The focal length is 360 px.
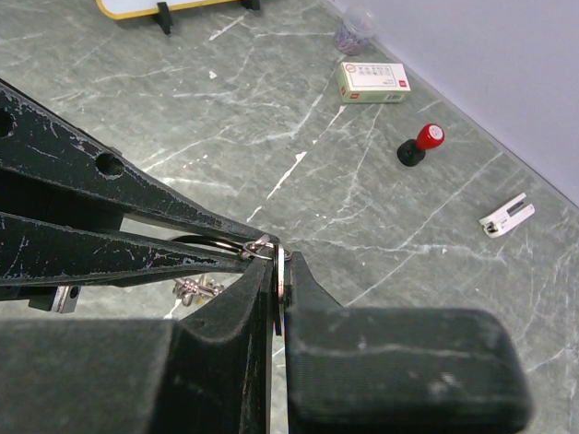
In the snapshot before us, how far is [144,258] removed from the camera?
13.2 centimetres

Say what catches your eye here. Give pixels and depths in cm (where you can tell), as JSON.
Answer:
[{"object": "white box", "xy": [373, 82], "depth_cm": 56.8}, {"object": "flat silvery key", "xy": [279, 278], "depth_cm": 11.1}, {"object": "small silvery ring", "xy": [254, 245]}, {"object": "whiteboard", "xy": [171, 2]}, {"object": "red-topped black knob", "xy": [419, 145], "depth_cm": 53.9}, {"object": "white clip", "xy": [507, 216], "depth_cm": 56.9}]

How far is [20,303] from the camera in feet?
1.26

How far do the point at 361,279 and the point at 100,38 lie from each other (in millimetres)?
495

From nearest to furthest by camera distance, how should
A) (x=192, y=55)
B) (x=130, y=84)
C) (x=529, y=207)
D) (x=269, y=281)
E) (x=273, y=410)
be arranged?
(x=273, y=410)
(x=269, y=281)
(x=130, y=84)
(x=192, y=55)
(x=529, y=207)

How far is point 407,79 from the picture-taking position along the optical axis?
2.107ft

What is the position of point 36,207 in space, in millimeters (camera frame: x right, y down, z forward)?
(-78, -3, 112)

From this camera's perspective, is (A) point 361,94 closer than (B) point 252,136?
No

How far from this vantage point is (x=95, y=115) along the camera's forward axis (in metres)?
0.47

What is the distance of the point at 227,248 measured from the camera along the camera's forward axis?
15.5 centimetres

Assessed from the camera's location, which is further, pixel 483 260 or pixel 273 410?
pixel 483 260

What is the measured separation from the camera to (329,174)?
0.54 metres

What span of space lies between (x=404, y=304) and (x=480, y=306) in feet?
0.43

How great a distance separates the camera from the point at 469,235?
57.1 centimetres

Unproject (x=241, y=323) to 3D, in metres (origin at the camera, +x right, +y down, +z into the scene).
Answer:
(-0.010, 0.021, 0.073)

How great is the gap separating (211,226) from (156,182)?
27 millimetres

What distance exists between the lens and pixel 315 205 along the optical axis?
0.51m
